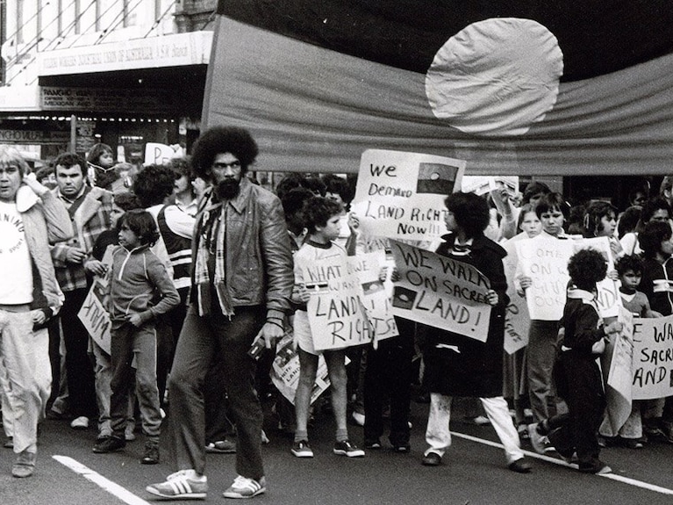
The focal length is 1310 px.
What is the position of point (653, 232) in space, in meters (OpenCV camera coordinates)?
(2.49, -0.16, 10.30)

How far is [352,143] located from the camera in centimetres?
718

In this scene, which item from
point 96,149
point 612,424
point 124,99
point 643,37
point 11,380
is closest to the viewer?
point 643,37

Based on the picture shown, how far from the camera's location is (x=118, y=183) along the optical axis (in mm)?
11090

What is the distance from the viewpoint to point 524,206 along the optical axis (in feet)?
35.9

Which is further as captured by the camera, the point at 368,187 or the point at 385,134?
the point at 368,187

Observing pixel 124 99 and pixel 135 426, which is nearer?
pixel 135 426

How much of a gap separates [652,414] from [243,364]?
13.7 ft

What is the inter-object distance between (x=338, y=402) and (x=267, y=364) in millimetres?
873

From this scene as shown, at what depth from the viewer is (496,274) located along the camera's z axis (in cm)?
877

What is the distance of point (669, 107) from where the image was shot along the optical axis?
22.7 feet

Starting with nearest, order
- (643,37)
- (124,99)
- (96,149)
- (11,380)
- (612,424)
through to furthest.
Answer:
(643,37)
(11,380)
(612,424)
(96,149)
(124,99)

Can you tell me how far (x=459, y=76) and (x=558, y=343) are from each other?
2595 mm

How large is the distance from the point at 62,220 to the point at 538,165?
3139 millimetres

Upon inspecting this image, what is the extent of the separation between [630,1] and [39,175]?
7156 mm

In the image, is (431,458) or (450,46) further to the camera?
(431,458)

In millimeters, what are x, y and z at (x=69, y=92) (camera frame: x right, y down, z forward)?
(-5231, -3132, 25700)

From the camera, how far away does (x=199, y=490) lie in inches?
294

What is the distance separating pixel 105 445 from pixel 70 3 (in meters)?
24.1

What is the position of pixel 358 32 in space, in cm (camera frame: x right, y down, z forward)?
(12, -118, 706)

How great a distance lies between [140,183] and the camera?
32.1 ft

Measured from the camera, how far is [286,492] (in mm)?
7872

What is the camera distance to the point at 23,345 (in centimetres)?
803
